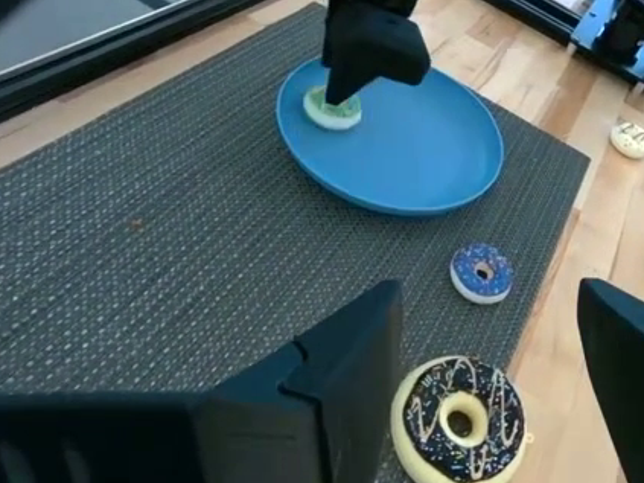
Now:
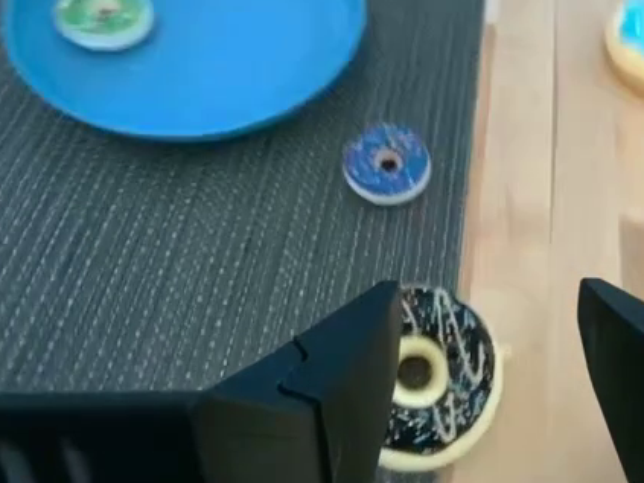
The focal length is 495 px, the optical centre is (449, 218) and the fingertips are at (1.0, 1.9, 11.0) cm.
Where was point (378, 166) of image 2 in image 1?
[476, 271]
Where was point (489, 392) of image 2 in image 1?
[513, 456]
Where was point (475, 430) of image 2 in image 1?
[497, 479]
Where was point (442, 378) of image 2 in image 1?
[482, 432]
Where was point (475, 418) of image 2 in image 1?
[499, 470]
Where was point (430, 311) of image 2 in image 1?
[488, 381]
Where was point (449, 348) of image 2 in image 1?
[494, 413]
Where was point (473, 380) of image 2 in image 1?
[505, 442]
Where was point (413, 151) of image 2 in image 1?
[503, 270]
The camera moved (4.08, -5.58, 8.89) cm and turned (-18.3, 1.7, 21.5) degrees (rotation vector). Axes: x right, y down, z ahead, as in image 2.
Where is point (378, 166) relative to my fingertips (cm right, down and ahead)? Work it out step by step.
Same point in image 1: (476, 271)
Lens distortion: small
Without the rotation = (476, 271) rotated by (18.3, -1.7, -21.5) degrees = (450, 104)
Shift in x = 450 - 378 = 72 px
Pixels from centre = 450 - 449 = 1 px
Depth = (focal length × move right - pixels from centre × move ahead) / shift = (495 × 4.08 - 1 × 8.89) / 72 = (2019.6 - 8.89) / 72 = 2010.71 / 72 = 27.9 cm
Right of the camera = (x - centre x) × depth / focal length = (378 - 449) × 27.9 / 495 = -4.0 cm
Down from the camera = (y - centre y) × depth / focal length = (166 - 218) × 27.9 / 495 = -2.9 cm
From the fingertips = (right, down, depth) - fingertips = (-4.0, -2.9, 27.9) - (1.0, 1.9, 11.0) = (-5.0, -4.8, 16.9) cm
Between the fingers? no
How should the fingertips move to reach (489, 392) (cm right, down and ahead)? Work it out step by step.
Same point in image 1: (513, 456)
Lens distortion: small
Without the rotation = (513, 456) rotated by (18.3, -1.7, -21.5) degrees = (541, 252)
Shift in y = 252 - 392 = -140 px
Pixels from centre = 252 - 218 = 34 px
Depth = (focal length × move down - pixels from centre × move ahead) / shift = (495 × (-5.58) - 34 × 8.89) / (-140) = (-2762.1 - 302.26) / (-140) = -3064.36 / (-140) = 21.9 cm
Right of the camera = (x - centre x) × depth / focal length = (489 - 449) × 21.9 / 495 = 1.8 cm
Down from the camera = (y - centre y) × depth / focal length = (392 - 218) × 21.9 / 495 = 7.7 cm
From the fingertips = (right, down, depth) - fingertips = (1.8, 7.7, 21.9) - (1.0, 1.9, 11.0) = (0.8, 5.8, 10.9) cm
Between the fingers? no
